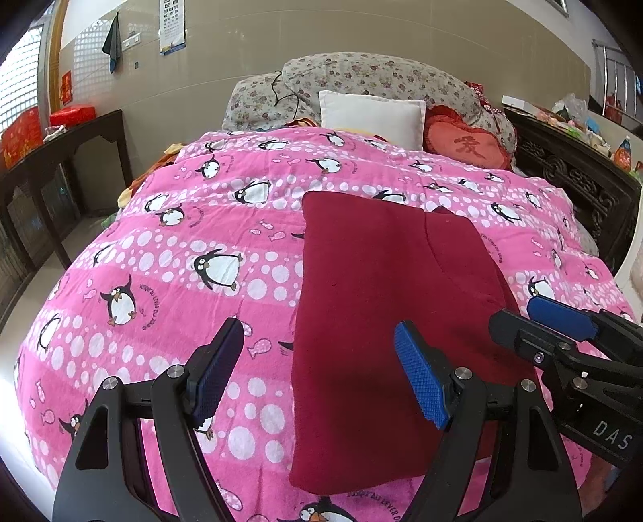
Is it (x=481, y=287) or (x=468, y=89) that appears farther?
(x=468, y=89)

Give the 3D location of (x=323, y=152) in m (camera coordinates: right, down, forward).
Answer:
(0.008, -0.185, 0.388)

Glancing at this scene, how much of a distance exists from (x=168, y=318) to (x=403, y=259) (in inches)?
8.14

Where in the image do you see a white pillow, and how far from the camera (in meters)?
[371, 114], 0.749 meters

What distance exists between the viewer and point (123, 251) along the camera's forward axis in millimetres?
222

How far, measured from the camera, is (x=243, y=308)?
0.211m

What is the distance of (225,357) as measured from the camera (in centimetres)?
9.0

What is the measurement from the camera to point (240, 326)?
0.110 metres

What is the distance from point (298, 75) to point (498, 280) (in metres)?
1.016

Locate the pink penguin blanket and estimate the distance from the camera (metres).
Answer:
(193, 249), 0.247 metres

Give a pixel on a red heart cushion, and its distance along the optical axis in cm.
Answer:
[468, 145], 74.3 cm

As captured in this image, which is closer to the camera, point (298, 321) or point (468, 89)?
point (298, 321)

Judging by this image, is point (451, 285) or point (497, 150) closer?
point (451, 285)

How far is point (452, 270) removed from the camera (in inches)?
7.16

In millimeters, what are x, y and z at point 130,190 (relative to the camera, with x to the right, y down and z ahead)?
(-468, -182, 470)

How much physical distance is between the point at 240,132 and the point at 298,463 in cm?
71.5

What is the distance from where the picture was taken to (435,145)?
79.3cm

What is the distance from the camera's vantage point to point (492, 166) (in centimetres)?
70.8

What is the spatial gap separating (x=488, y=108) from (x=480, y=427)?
1318 millimetres

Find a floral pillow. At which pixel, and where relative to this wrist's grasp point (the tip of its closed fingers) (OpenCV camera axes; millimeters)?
(361,80), offset (171, -754, 647)

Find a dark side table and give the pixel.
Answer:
(60, 160)

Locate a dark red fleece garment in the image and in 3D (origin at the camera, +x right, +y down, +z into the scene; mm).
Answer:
(385,304), at (44, 27, 156)

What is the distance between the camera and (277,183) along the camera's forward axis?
0.334m
